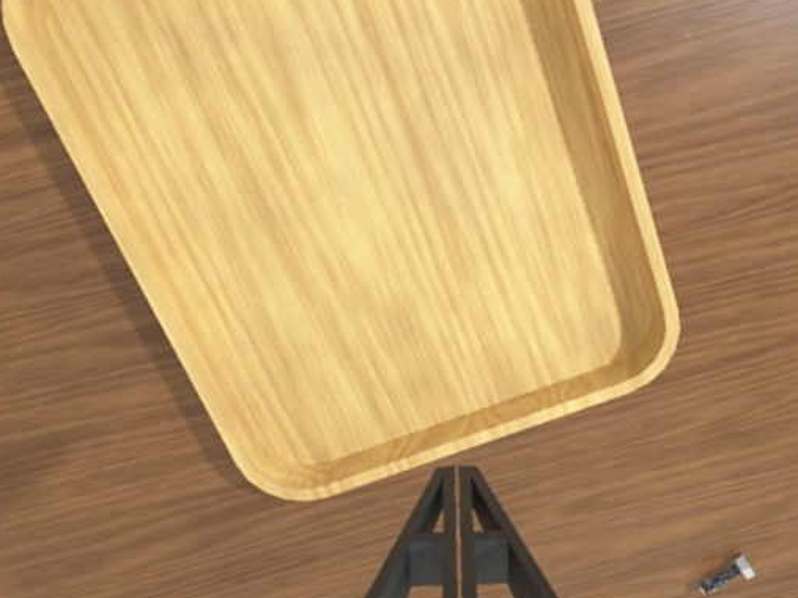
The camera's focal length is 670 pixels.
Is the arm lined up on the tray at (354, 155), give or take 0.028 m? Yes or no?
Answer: No
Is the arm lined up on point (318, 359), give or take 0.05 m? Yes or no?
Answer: No
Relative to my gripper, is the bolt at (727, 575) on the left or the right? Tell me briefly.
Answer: Right, judging by the image.
